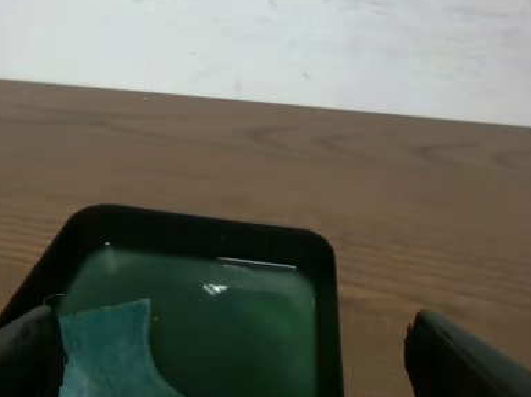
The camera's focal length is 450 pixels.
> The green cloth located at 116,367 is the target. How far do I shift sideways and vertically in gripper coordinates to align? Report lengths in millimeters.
63 mm left / 126 mm down.
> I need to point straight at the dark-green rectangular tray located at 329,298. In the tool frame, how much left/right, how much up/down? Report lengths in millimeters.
61 mm right / 126 mm down.
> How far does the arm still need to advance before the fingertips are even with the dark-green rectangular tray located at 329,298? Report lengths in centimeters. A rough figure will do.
~15 cm.
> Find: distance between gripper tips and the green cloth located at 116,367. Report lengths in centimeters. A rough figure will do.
~17 cm.
